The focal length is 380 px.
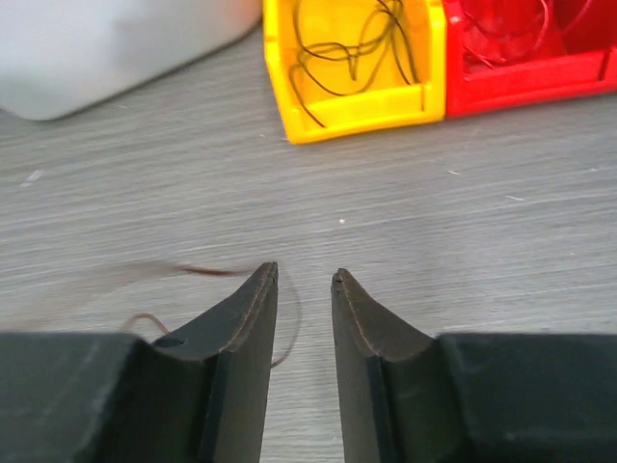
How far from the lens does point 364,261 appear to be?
286mm

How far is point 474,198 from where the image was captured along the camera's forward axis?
0.284 m

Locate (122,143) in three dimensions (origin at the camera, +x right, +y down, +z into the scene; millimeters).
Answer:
(-178, -83, 356)

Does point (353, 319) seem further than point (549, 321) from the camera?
No

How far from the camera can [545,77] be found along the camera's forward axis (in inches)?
10.15

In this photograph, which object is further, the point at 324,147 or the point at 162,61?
the point at 162,61

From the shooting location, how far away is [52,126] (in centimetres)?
37.7

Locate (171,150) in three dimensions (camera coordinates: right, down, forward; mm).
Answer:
(-127, -73, 344)

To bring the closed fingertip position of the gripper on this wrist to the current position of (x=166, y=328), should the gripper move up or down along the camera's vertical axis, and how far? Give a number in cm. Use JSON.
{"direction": "down", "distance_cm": 6.0}

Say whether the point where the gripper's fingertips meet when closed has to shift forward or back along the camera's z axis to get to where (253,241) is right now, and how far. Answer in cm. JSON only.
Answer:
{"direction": "forward", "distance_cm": 15.7}

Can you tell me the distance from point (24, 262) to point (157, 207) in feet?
0.446

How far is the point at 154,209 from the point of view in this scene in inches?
13.03

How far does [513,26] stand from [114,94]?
0.364m

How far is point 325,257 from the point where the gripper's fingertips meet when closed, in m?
0.144

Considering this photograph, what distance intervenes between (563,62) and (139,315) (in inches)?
14.36

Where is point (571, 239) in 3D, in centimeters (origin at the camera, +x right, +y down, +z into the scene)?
(18.5, 0.6, 26.5)

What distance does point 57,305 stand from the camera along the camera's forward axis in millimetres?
323

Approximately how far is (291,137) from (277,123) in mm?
49

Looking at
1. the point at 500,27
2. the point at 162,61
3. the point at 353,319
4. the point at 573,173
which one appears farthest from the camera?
the point at 162,61

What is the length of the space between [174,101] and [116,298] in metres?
0.188

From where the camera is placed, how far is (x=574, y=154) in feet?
0.918

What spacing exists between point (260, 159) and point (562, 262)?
24.3cm

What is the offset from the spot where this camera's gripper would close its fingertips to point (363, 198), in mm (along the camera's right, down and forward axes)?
(46, -44, 150)

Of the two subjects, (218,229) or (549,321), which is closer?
(549,321)

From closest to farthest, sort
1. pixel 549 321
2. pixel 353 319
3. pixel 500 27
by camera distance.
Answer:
1. pixel 353 319
2. pixel 549 321
3. pixel 500 27

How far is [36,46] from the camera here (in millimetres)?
282

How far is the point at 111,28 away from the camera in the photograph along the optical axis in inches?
11.43
